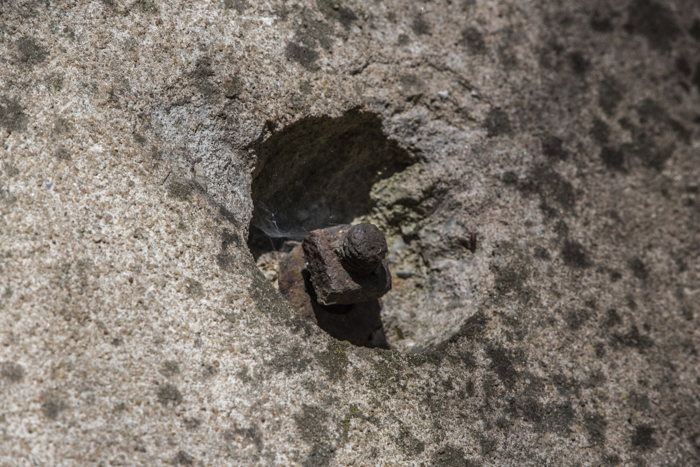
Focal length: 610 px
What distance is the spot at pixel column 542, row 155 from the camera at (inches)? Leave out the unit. 9.0
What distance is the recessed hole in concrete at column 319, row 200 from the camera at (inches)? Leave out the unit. 9.0
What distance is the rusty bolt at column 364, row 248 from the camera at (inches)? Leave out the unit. 7.4
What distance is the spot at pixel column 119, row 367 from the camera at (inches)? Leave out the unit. 6.5
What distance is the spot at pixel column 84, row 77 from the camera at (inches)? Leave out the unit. 7.2
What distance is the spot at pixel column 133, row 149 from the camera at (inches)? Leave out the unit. 7.2
